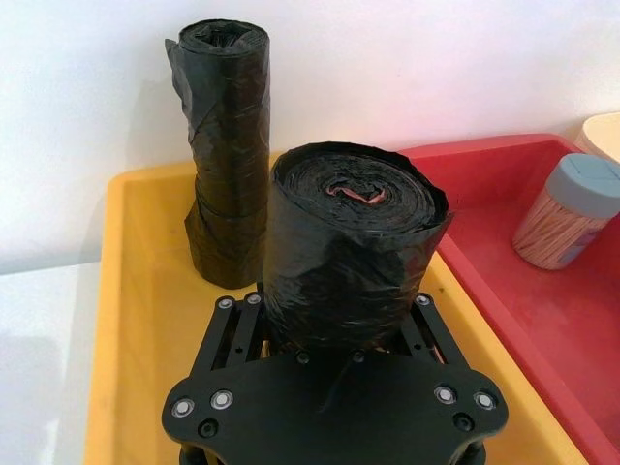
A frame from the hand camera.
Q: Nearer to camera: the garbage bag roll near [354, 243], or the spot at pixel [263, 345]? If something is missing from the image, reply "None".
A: The garbage bag roll near [354, 243]
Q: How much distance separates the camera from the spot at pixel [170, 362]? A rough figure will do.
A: 0.23 m
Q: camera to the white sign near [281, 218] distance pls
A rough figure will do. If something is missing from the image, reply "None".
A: None
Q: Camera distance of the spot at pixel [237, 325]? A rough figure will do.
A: 0.14 m
